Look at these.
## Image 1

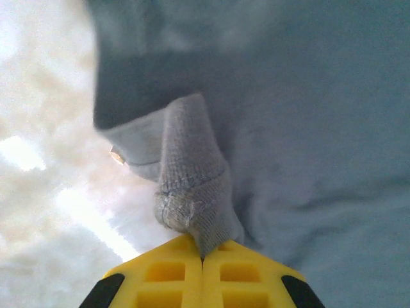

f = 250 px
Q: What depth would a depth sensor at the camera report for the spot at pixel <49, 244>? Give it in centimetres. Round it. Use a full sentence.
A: As far as I can tell, the spot at pixel <49, 244> is 16 centimetres from the camera.
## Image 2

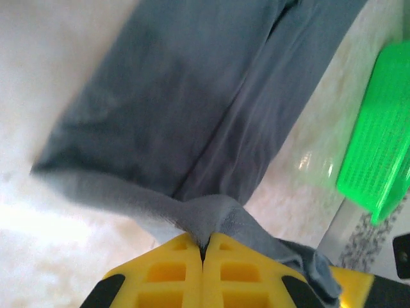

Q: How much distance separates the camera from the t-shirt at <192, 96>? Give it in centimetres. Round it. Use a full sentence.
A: In camera coordinates, the t-shirt at <192, 96> has a depth of 22 centimetres.
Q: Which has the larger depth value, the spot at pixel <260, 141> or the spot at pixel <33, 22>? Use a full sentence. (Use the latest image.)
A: Between the spot at pixel <260, 141> and the spot at pixel <33, 22>, the one lying at greater depth is the spot at pixel <260, 141>.
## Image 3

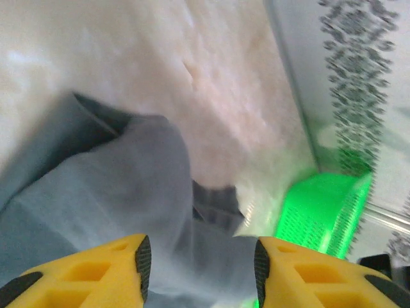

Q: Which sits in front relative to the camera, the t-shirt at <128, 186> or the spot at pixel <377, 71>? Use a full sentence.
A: Between the t-shirt at <128, 186> and the spot at pixel <377, 71>, the lens is nearest to the t-shirt at <128, 186>.
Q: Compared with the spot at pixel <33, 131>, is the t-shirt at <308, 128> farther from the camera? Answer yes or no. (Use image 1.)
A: Yes
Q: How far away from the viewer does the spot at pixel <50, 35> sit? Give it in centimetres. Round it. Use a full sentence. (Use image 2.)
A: The spot at pixel <50, 35> is at a depth of 14 centimetres.
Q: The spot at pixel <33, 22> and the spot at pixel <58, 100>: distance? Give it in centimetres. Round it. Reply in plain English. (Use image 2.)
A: Straight-line distance, the spot at pixel <33, 22> to the spot at pixel <58, 100>: 4 centimetres.
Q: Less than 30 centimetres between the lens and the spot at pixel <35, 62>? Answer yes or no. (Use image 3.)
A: Yes
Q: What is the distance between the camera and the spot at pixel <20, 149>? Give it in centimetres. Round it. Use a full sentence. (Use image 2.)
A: As far as I can tell, the spot at pixel <20, 149> is 15 centimetres from the camera.
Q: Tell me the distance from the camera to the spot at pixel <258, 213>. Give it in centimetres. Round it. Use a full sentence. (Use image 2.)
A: As far as I can tell, the spot at pixel <258, 213> is 37 centimetres from the camera.
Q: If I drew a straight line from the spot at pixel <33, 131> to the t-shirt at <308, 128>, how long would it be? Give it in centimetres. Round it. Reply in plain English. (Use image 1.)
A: Straight-line distance, the spot at pixel <33, 131> to the t-shirt at <308, 128>: 18 centimetres.
